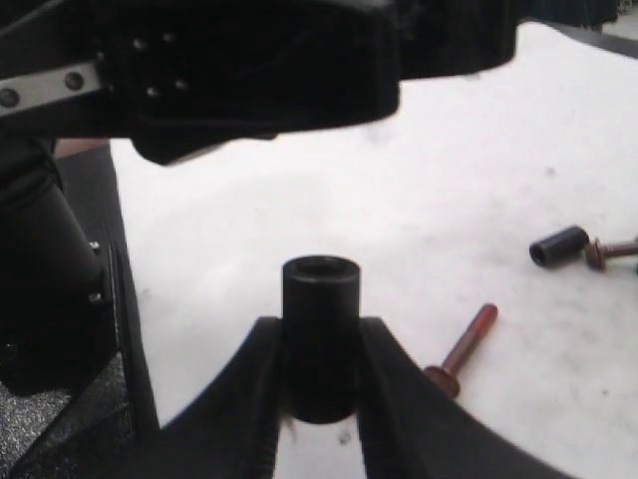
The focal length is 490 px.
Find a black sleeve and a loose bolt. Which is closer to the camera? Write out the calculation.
Black sleeve: pixel (320, 288), depth ≈ 10.3 cm
Loose bolt: pixel (461, 349), depth ≈ 26.6 cm
Depths: 10.3 < 26.6
Closer to the camera: black sleeve
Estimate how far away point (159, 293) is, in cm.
36.2
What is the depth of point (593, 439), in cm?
22.4
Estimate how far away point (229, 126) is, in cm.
12.4
